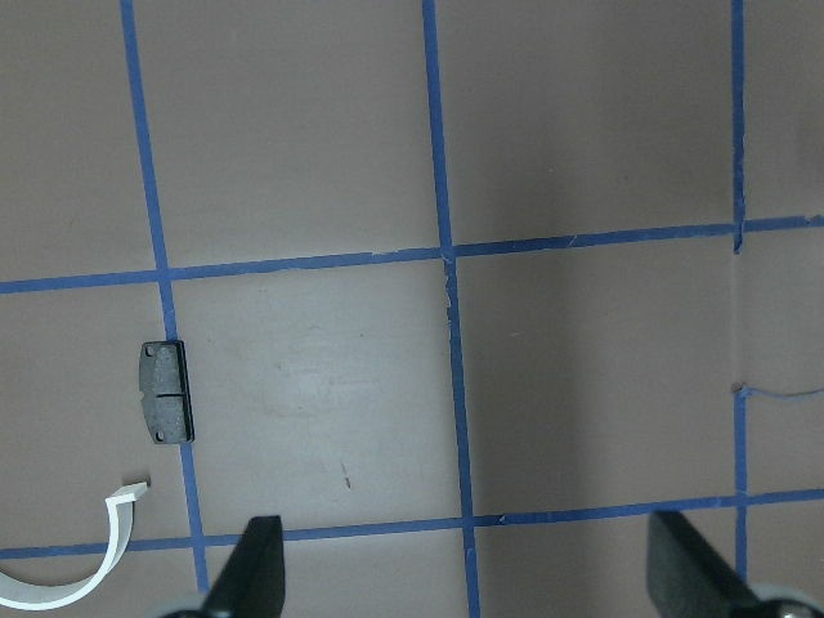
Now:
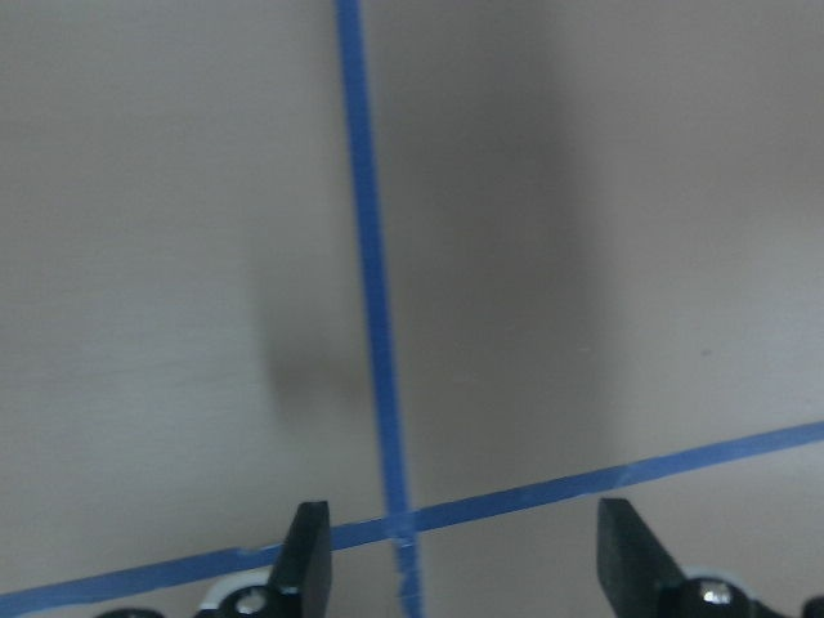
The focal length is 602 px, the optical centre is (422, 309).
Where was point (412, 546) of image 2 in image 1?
[452, 263]
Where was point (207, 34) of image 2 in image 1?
out of view
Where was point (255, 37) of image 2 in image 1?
out of view
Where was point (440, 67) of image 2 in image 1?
out of view
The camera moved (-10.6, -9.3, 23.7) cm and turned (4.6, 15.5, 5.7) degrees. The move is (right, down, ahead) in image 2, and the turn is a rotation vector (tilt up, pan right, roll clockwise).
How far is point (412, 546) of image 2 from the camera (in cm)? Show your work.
Same point in image 1: (452, 263)
Lens distortion: small
Corrected for the turn = (452, 263) rotated by (-4.6, -15.5, -5.7) degrees = (285, 317)
Parallax in y = 317 - 546 = -229 px
Pixels from centre = 317 - 309 = 8 px
Depth = (focal length · move down - pixels from centre · move ahead) / parallax = (602 · (-9.3) - 8 · 23.7) / (-229) = (-5598.6 - 189.6) / (-229) = -5788.2 / (-229) = 25.3 cm
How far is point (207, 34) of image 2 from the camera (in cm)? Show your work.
Same point in image 1: out of view, so can't triangulate
Estimated depth ≈ 21.6 cm
